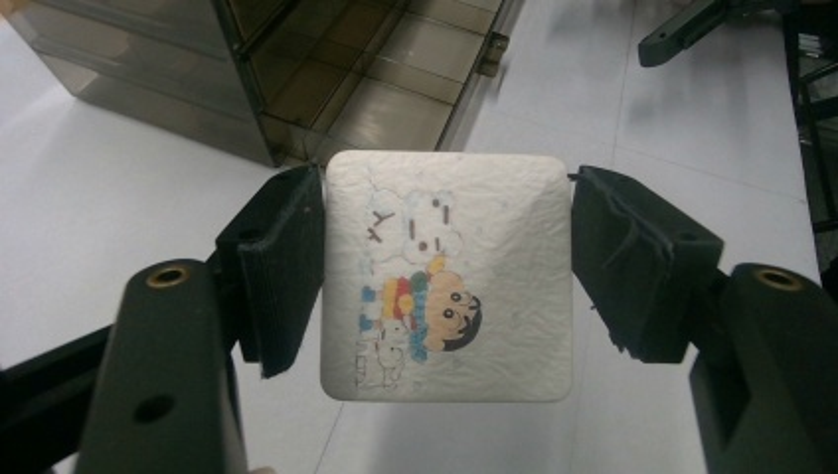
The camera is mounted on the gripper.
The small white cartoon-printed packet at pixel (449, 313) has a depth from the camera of 88 millimeters.
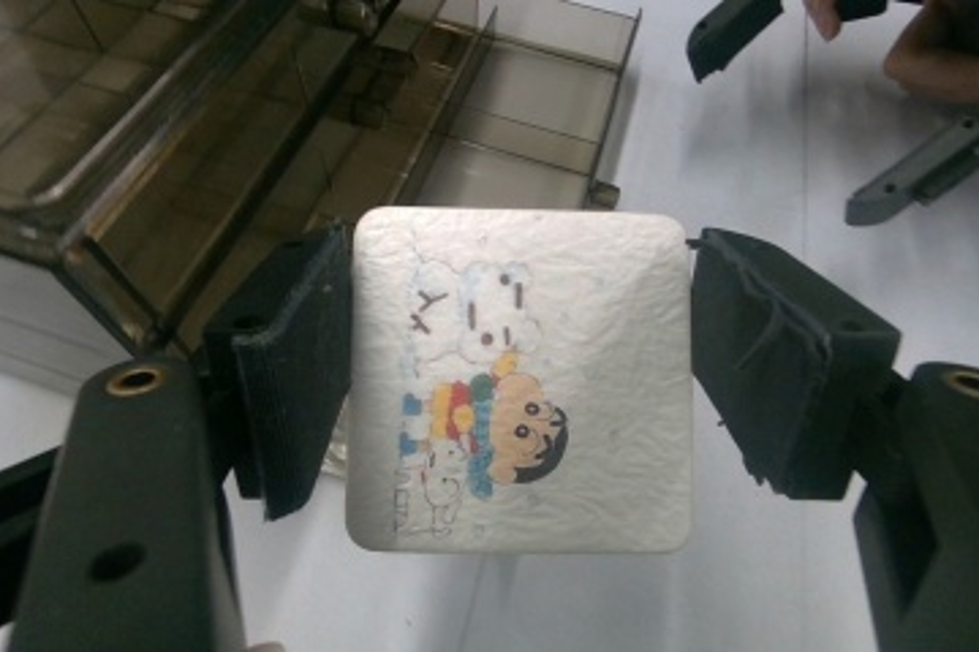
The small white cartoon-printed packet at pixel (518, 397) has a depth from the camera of 88 millimeters.
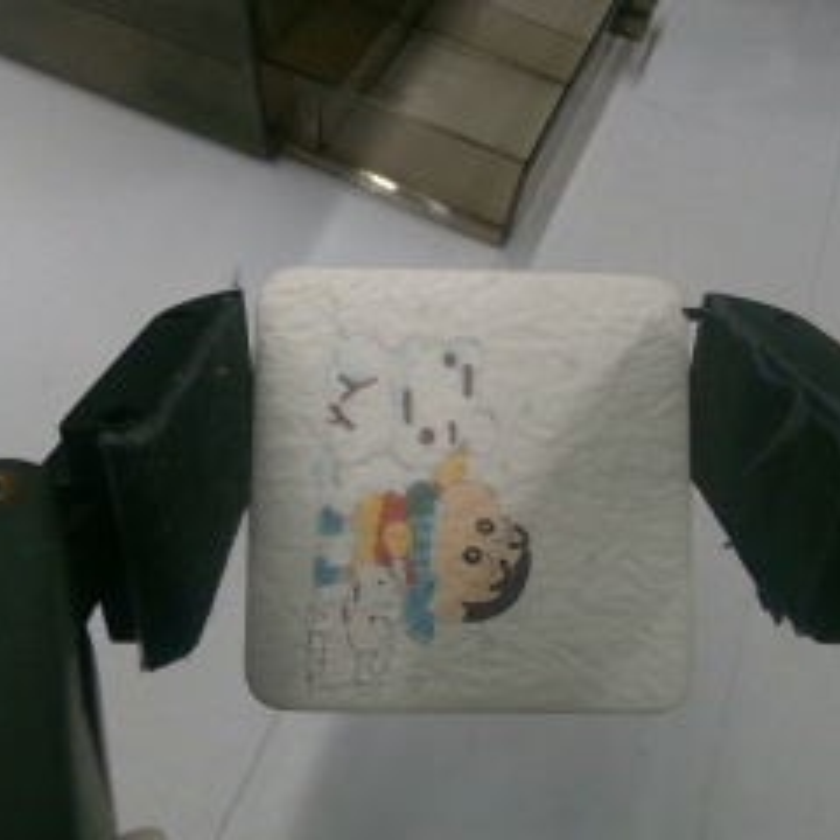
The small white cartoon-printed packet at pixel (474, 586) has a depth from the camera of 88 millimeters.
